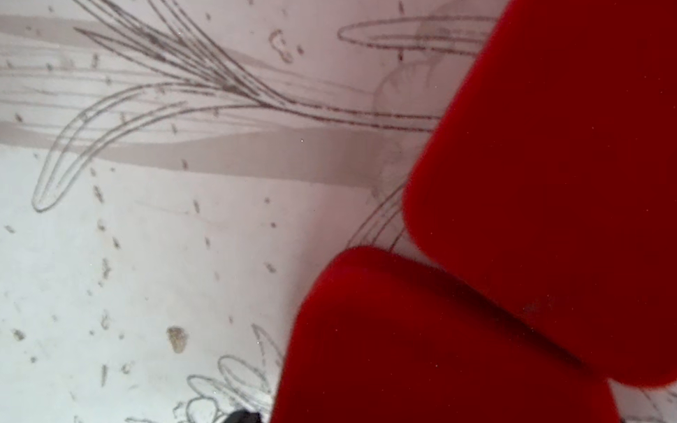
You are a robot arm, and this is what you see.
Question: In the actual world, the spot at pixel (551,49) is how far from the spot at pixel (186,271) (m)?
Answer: Looks like 0.092 meters.

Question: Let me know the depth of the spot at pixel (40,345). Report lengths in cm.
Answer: Its depth is about 13.7 centimeters.

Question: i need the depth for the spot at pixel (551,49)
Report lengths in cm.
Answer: It's about 6.1 centimeters away.

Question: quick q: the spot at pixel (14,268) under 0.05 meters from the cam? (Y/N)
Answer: N.

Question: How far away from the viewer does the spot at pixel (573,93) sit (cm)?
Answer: 6.1 centimeters, roughly.

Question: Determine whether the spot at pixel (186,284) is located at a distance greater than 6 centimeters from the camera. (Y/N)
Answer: Y.

